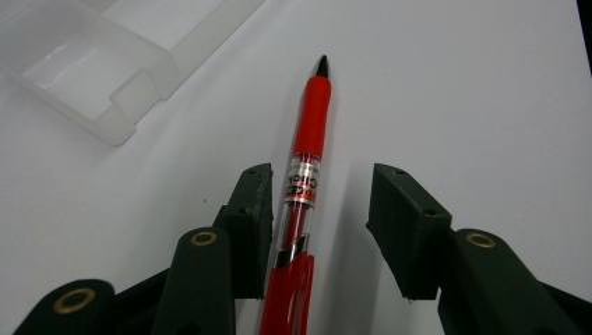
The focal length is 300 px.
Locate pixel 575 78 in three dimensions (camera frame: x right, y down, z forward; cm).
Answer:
(13.9, -4.4, 15.0)

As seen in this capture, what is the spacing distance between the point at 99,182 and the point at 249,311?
0.082 m

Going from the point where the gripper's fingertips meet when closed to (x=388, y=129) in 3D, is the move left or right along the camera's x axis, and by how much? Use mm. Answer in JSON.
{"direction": "right", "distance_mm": 32}

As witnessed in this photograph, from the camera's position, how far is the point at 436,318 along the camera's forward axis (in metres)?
0.106

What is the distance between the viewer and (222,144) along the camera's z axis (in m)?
0.133

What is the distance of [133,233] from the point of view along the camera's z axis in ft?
0.385

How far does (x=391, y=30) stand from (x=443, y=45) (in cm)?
2.8

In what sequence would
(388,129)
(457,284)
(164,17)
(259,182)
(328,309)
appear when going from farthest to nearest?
(164,17)
(388,129)
(328,309)
(259,182)
(457,284)

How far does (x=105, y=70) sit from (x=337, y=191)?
0.127 metres

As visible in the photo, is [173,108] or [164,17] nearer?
[173,108]

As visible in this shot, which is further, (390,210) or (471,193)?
(471,193)

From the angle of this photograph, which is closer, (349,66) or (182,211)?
(182,211)

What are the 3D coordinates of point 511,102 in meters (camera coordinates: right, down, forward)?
(0.103, -0.031, 0.144)

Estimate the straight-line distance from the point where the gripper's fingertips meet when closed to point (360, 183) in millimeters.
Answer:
22

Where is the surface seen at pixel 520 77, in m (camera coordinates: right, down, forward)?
(0.112, -0.045, 0.150)

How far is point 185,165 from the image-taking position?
5.09 inches

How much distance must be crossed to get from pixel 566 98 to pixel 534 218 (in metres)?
0.068

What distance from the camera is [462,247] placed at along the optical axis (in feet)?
0.211

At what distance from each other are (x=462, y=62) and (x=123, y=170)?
170 mm

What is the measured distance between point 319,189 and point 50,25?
155 mm

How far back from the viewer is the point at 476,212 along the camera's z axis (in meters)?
0.122

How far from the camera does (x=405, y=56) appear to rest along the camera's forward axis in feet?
0.509

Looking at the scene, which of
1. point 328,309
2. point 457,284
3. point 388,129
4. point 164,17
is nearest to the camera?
point 457,284

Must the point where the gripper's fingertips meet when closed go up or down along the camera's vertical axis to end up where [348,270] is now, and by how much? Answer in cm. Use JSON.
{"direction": "down", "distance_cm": 3.1}

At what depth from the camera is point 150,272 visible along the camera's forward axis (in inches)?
4.40

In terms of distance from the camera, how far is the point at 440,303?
0.239ft

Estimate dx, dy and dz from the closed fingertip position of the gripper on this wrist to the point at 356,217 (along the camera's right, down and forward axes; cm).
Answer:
(1.5, 1.2, 0.7)
